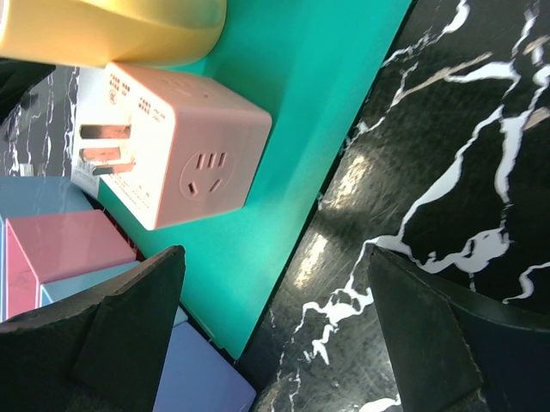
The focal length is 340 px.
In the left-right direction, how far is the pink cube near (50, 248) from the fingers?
left 0.166 m

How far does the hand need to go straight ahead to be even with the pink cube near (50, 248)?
around 0.055 m

